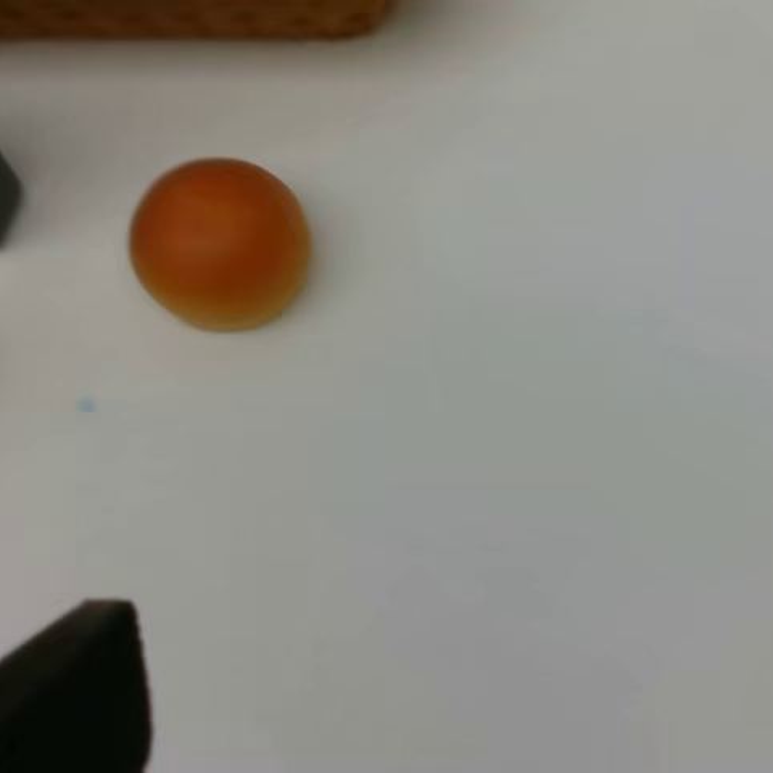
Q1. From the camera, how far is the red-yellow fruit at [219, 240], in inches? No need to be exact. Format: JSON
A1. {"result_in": 14}

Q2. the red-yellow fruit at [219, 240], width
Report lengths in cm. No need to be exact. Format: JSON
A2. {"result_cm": 6}

